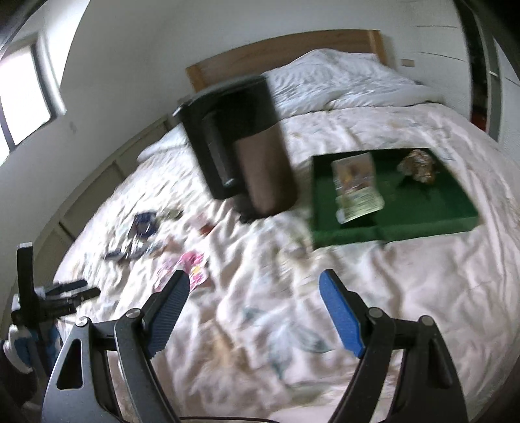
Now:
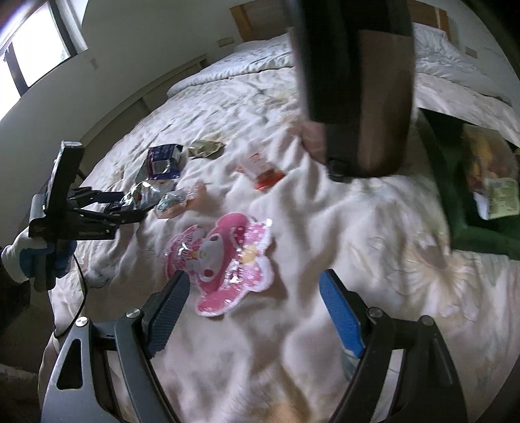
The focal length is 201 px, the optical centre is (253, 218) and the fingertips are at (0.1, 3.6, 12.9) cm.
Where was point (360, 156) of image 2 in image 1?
[256, 206]
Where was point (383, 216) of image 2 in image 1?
[264, 239]
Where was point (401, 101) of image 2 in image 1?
[275, 166]
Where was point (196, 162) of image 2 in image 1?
[167, 223]
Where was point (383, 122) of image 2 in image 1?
[267, 181]
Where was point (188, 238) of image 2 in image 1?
[165, 267]
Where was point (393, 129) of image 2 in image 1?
[277, 182]
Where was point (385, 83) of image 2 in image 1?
[259, 161]
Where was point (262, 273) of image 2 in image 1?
[203, 276]
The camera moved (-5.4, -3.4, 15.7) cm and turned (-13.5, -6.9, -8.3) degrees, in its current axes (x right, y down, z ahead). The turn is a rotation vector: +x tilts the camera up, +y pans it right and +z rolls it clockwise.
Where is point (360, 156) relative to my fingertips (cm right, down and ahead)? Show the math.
Match in image 1: (256, 206)
Lens distortion: too large to triangulate
Estimated depth ≈ 17.4 cm
Right of the camera ≈ 10.7 cm
Down from the camera ≈ -6.1 cm
From the fingertips = (right, down, depth) - fingertips = (10.7, -6.1, 17.4) - (0.1, 3.6, 12.9) = (10.6, -9.7, 4.5) cm
Would the fingertips close on that exact spot? no
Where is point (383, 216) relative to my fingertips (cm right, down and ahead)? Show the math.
Match in image 1: (264, 239)
Lens distortion: too large to triangulate
Estimated depth ≈ 14.1 cm
Right of the camera ≈ 10.7 cm
Down from the camera ≈ -0.2 cm
From the fingertips = (right, down, depth) - fingertips = (10.7, -0.2, 14.1) - (0.1, 3.6, 12.9) = (10.6, -3.8, 1.2) cm
Would the fingertips close on that exact spot? no
